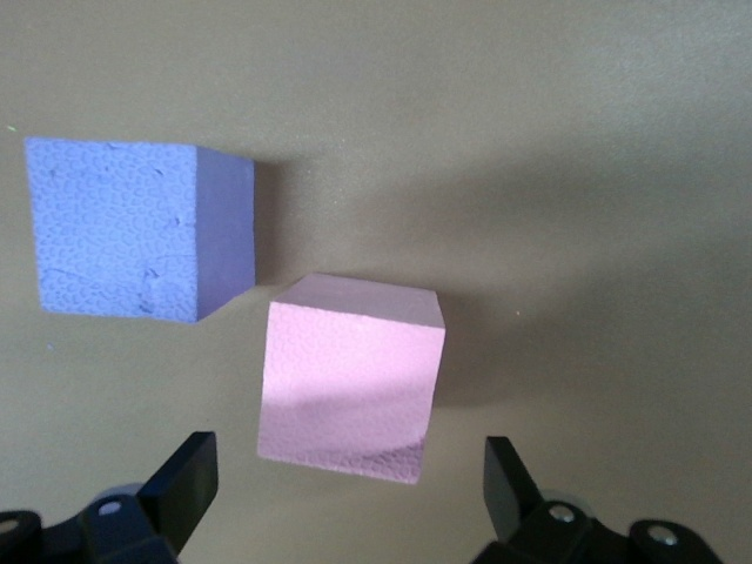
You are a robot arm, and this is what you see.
Which way would a fan aimed from the purple block near (140, 229) at the pink block near (351, 377) push the air, left or right as seen by the camera?

Right.

To separate the purple block near (140, 229) from the gripper, is it good advice to move the purple block near (140, 229) toward the camera image's right?

No.

